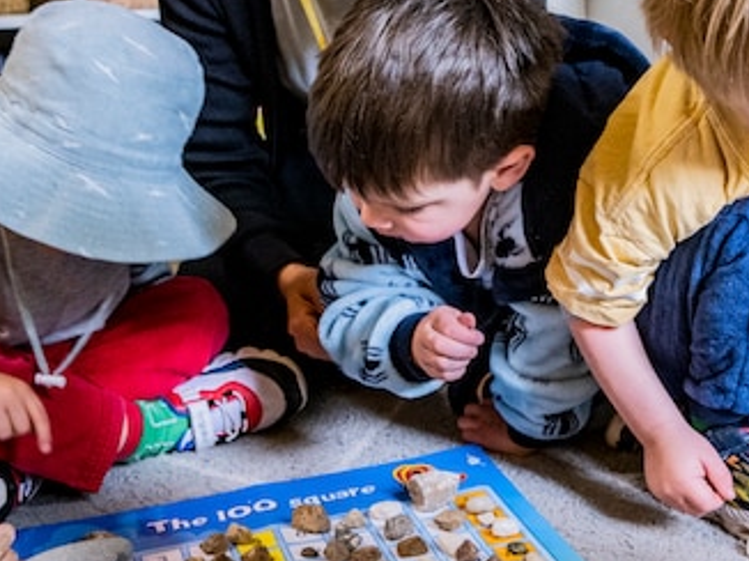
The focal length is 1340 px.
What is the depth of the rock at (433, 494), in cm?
121.1
